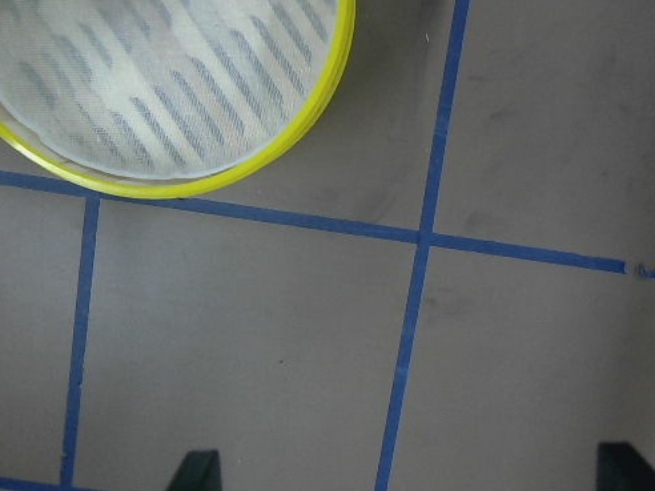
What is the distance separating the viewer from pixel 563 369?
1.538 feet

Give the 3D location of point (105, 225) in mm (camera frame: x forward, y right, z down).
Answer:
(462, -162, -15)

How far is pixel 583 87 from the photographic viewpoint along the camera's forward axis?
0.431 m

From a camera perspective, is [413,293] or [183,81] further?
[413,293]

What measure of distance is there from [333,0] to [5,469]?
0.432 metres

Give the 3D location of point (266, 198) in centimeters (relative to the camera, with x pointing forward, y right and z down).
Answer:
(45.4, -4.4, -3.4)

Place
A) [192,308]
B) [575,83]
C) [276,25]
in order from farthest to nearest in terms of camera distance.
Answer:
[192,308] → [575,83] → [276,25]

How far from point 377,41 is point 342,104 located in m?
0.050

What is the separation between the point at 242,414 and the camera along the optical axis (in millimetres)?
484

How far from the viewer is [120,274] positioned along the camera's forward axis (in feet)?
1.535

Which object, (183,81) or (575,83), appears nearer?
(183,81)

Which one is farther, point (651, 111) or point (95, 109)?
point (651, 111)

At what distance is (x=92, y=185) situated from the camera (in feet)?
1.101

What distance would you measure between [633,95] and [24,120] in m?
0.400

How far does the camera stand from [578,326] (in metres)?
0.462

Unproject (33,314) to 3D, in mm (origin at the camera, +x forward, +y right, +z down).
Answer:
(476, -219, 52)

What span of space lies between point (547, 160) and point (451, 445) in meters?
0.232

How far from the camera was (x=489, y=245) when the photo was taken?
1.490 feet

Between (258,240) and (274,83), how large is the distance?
14.1 centimetres

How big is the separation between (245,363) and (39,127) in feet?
0.733

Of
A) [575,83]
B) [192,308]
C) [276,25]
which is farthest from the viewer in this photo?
[192,308]

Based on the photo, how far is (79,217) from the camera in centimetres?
46.1

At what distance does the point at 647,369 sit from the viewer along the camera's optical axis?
466 millimetres
